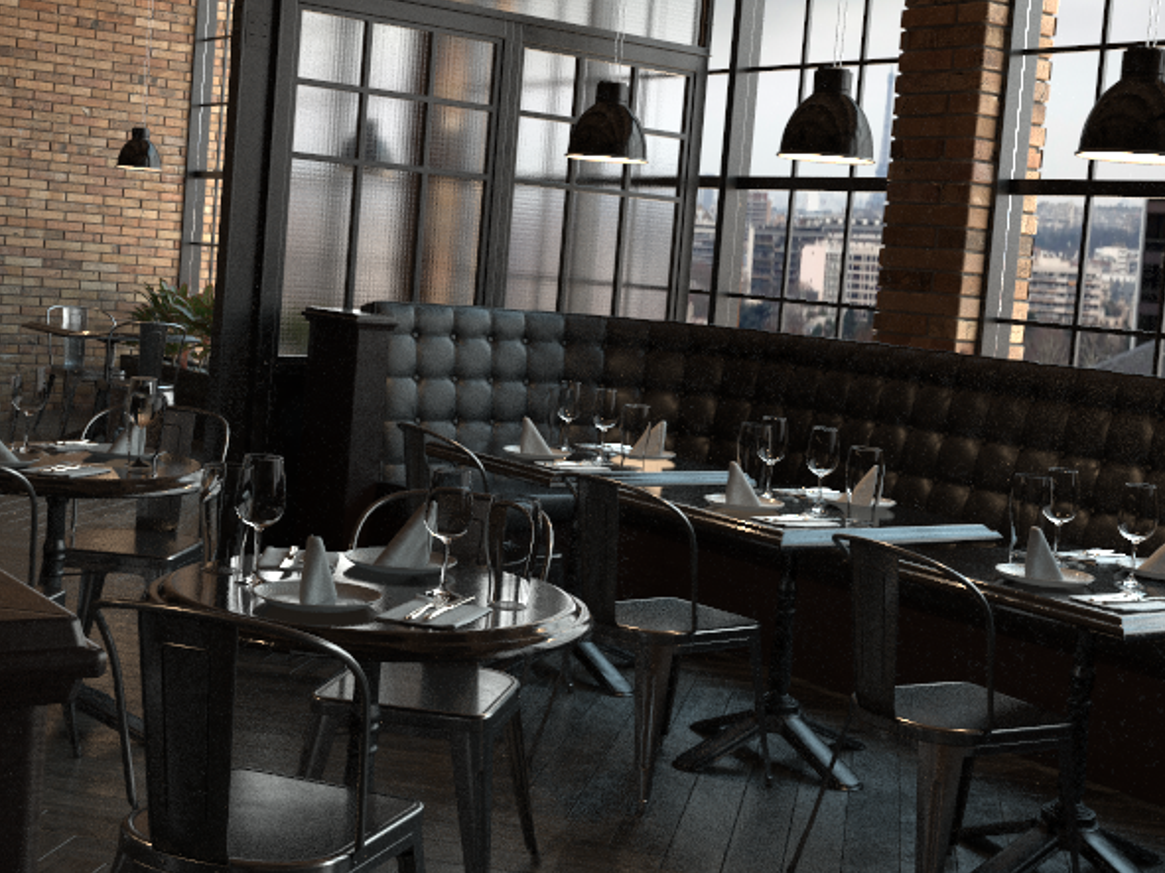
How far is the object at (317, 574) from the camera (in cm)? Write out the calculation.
Opposite edges: (253, 590), (381, 591)
Actual size ≈ 23.3 cm
Size in the image = √((381 − 253)² + (591 − 590)²) = 128 px
Focal length ≈ 1750 px
Distance from the camera = focal length × actual size / size in the image = 1750 × 23.3 / 128 = 318.6 cm
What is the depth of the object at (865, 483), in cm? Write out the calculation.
Opposite edges: (820, 493), (893, 503)
Actual size ≈ 22.5 cm
Size in the image = √((893 − 820)² + (503 − 493)²) = 74 px
Distance from the camera = focal length × actual size / size in the image = 1750 × 22.5 / 74 = 532.1 cm
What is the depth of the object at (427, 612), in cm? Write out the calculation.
Opposite edges: (386, 610), (487, 615)
Actual size ≈ 18.5 cm
Size in the image = √((487 − 386)² + (615 − 610)²) = 101 px
Distance from the camera = focal length × actual size / size in the image = 1750 × 18.5 / 101 = 320.5 cm
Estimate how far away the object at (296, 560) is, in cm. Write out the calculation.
Opposite edges: (259, 563), (340, 561)
Actual size ≈ 16.5 cm
Size in the image = √((340 − 259)² + (563 − 561)²) = 81 px
Distance from the camera = focal length × actual size / size in the image = 1750 × 16.5 / 81 = 356.5 cm
